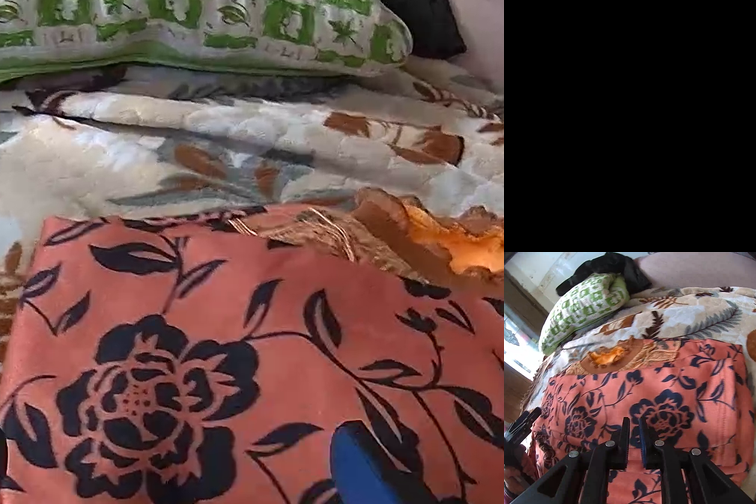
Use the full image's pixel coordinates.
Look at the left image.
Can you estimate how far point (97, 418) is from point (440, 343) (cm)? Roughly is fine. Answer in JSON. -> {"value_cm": 14}
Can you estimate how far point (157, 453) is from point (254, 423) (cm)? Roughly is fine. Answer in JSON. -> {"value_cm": 3}
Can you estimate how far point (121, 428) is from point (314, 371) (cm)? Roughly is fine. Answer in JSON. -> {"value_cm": 7}
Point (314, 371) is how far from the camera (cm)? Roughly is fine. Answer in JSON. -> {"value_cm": 16}
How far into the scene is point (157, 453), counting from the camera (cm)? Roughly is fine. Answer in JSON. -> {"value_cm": 13}
